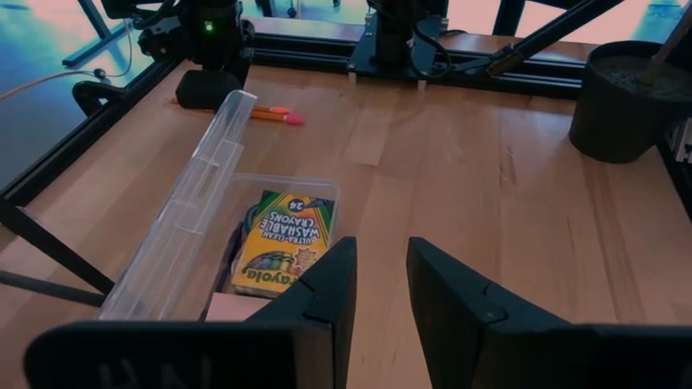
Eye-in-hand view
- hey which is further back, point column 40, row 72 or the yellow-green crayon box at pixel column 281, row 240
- Point column 40, row 72.
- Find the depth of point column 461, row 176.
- ~15.9in.
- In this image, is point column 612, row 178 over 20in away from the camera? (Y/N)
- N.
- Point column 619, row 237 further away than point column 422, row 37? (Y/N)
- N.
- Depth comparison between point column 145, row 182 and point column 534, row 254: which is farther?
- Point column 145, row 182.
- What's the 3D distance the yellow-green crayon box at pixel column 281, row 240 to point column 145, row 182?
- ~8.7in.
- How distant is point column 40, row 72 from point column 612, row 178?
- ~114.4in.
